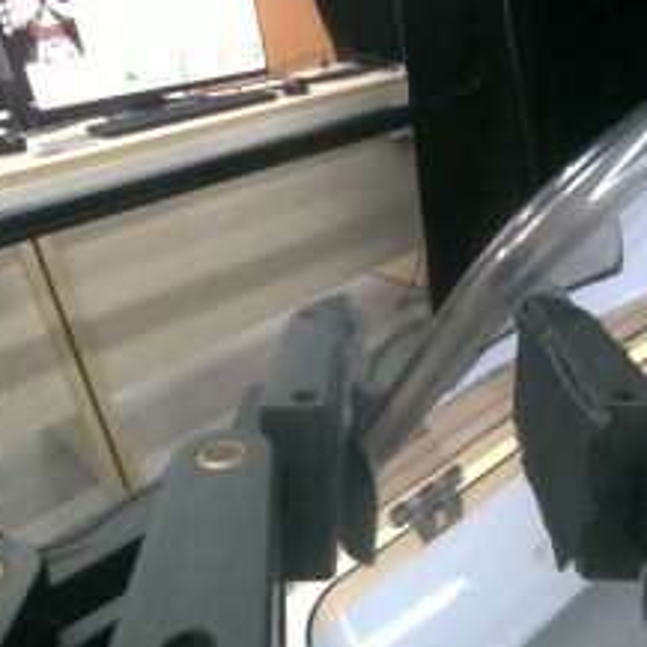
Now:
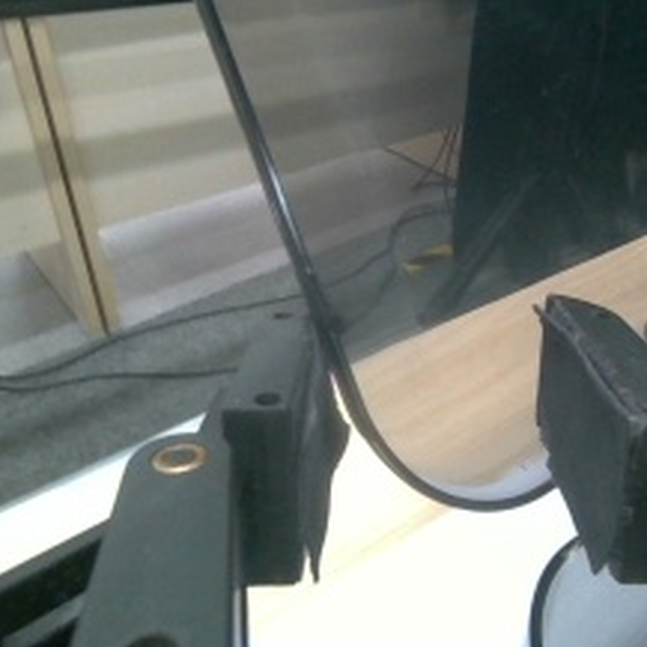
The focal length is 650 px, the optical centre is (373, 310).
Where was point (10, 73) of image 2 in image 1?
[21, 273]
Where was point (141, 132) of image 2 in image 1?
[140, 303]
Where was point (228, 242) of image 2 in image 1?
[232, 386]
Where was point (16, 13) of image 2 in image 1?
[24, 235]
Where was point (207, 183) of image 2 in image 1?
[204, 336]
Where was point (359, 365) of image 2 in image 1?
hidden
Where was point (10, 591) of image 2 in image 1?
on the gripper
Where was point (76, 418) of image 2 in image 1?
hidden
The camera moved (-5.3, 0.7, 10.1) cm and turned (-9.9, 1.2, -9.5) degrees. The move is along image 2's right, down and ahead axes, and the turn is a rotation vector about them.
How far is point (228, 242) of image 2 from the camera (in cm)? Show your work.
In image 1: (232, 386)
Lens distortion: small
With the camera's turn undone = (232, 386) rotated by (9.9, -1.2, 9.5) degrees = (217, 248)
Parallax in x = 217 - 228 = -11 px
Pixels from centre = 217 - 373 = -156 px
Depth = (focal length × move right - pixels from centre × move ahead) / parallax = (650 × (-5.3) - (-156) × 10.1) / (-11) = (-3445 - (-1575.6)) / (-11) = -1869.4 / (-11) = 169.9 cm
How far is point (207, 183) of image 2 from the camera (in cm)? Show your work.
In image 1: (204, 336)
Lens distortion: small
With the camera's turn undone = (204, 336) rotated by (9.9, -1.2, 9.5) degrees = (195, 193)
Parallax in x = 195 - 207 = -12 px
Pixels from centre = 195 - 373 = -178 px
Depth = (focal length × move right - pixels from centre × move ahead) / parallax = (650 × (-5.3) - (-178) × 10.1) / (-12) = (-3445 - (-1797.8)) / (-12) = -1647.2 / (-12) = 137.3 cm
